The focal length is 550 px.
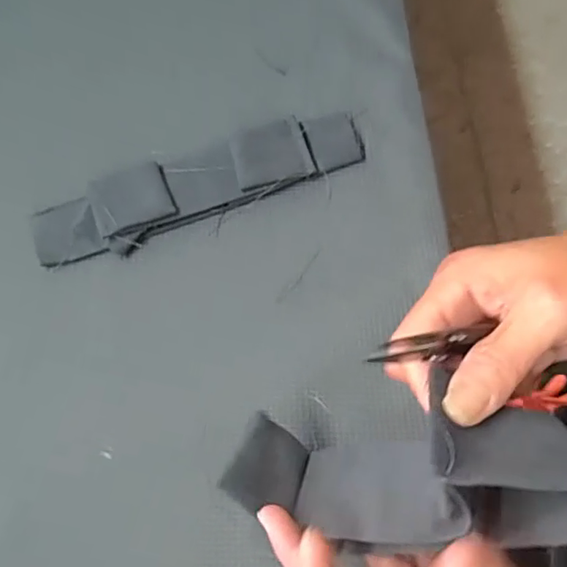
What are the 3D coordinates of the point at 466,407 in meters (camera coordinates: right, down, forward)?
(0.064, 0.044, 0.195)

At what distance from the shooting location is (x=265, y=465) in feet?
0.881

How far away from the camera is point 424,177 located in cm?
37.6

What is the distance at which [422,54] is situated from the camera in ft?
4.800

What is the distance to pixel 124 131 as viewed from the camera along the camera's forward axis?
2.233 feet

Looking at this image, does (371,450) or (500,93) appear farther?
(500,93)

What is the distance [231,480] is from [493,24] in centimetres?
151.5

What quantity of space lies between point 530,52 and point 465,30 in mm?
173

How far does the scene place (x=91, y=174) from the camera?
69.7cm

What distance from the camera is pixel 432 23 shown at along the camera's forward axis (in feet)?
4.849

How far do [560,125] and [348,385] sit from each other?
1.268 metres

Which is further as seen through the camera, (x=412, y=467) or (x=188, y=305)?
(x=188, y=305)

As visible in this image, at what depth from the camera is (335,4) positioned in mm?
432

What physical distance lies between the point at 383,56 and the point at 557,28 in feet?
4.174

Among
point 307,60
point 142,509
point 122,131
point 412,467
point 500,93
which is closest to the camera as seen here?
point 412,467

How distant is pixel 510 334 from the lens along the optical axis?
19.7 cm

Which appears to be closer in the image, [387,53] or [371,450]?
[371,450]

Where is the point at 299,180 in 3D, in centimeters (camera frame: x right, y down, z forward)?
(1.1, -7.0, 37.9)

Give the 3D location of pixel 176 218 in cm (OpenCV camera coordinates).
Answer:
(-7.1, -4.3, 37.0)

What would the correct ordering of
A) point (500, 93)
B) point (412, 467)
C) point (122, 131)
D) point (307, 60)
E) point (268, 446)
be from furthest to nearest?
point (500, 93) → point (122, 131) → point (307, 60) → point (268, 446) → point (412, 467)

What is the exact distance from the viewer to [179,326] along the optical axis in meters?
0.382

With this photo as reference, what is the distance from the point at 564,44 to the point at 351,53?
125.4 cm
